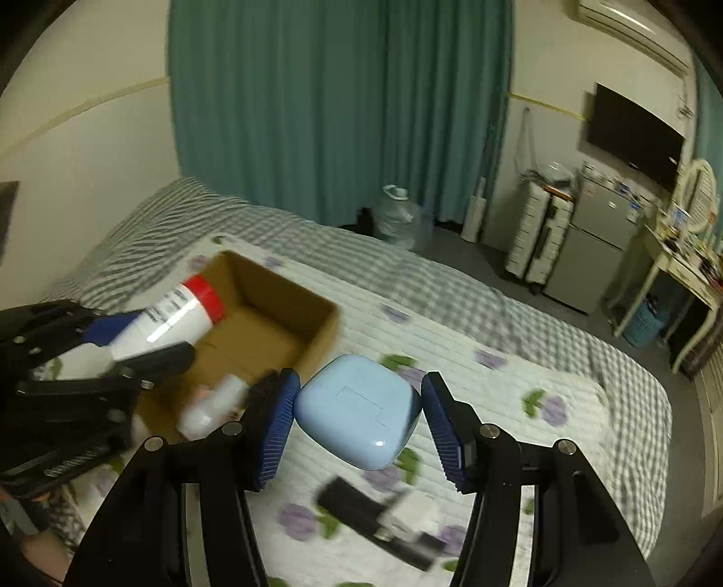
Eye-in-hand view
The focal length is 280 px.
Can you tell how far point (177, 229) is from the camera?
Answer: 22.3 in.
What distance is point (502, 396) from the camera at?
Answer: 11.6 in.
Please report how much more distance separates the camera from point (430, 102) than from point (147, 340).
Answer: 57.4 in.
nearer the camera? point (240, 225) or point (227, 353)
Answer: Point (227, 353).
